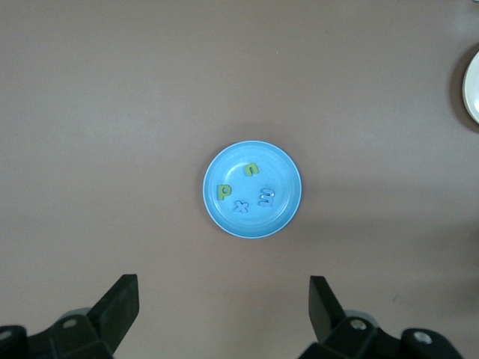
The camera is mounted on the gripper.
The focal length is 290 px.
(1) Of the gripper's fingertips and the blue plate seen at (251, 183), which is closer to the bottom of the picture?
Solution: The gripper's fingertips.
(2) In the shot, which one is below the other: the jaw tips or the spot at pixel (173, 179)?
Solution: The jaw tips.
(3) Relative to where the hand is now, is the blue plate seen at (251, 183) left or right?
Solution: Right.
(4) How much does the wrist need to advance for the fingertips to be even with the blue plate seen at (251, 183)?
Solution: 445 mm.
